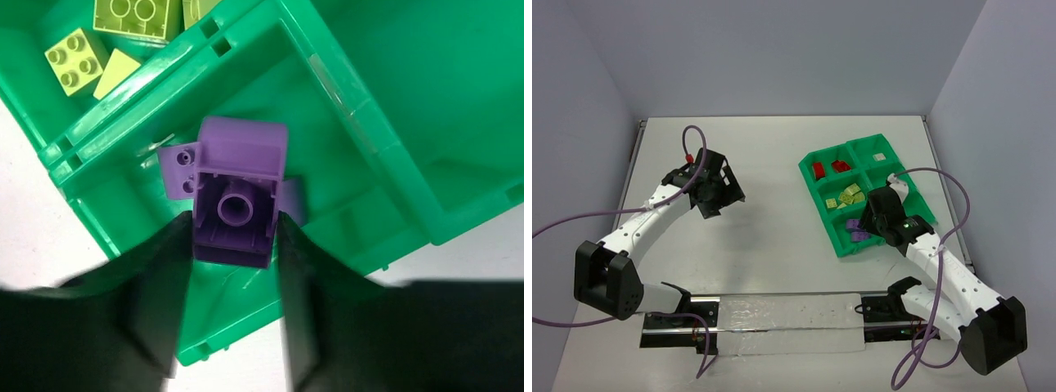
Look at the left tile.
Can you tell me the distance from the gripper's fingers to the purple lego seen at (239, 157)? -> Approx. 0.034 m
